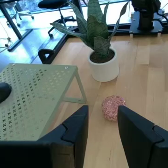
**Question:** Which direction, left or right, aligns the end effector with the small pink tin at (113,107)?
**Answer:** Right.

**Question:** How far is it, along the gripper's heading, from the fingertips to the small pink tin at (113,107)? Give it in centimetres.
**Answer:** 23.9 cm.

